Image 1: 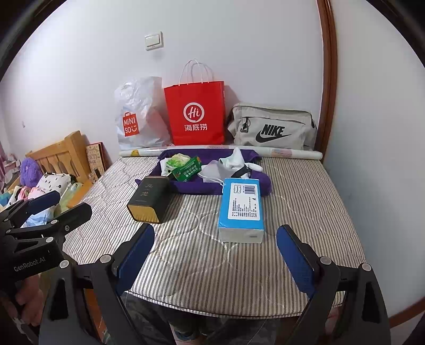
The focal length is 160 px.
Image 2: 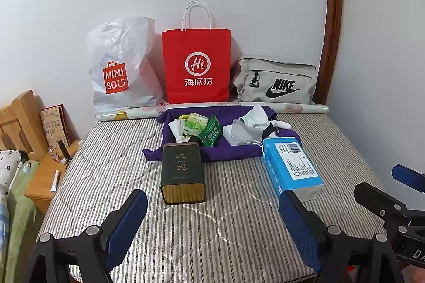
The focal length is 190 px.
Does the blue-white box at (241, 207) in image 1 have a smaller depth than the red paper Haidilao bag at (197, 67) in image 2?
Yes.
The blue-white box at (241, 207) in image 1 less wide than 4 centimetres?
No.
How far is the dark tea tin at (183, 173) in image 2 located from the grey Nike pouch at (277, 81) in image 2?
~49.7 centimetres.
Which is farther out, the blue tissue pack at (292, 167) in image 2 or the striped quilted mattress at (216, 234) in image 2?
The blue tissue pack.
